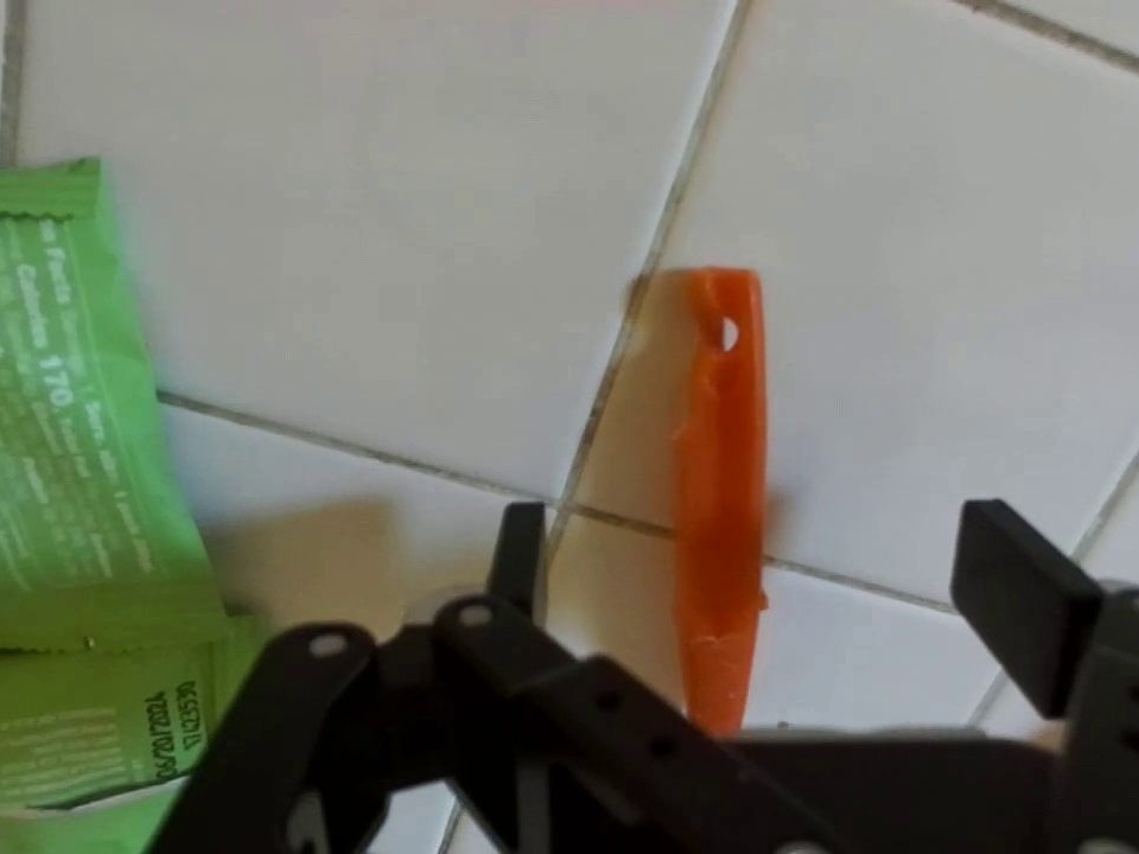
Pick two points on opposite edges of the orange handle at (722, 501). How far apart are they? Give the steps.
Real size ≈ 1.7 cm
Edge pixels: (676, 501), (764, 501)
Apparent size = 764 - 676 = 88 px
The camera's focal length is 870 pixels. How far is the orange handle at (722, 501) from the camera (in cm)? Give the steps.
Distance from the camera = focal length · real size / apparent size = 870 · 1.7 / 88 = 16.8 cm
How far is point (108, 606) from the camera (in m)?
0.174
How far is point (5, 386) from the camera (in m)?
0.152
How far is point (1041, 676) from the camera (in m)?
0.133
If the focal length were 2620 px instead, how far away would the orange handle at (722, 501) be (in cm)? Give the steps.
Distance from the camera = focal length · real size / apparent size = 2620 · 1.7 / 88 = 50.6 cm
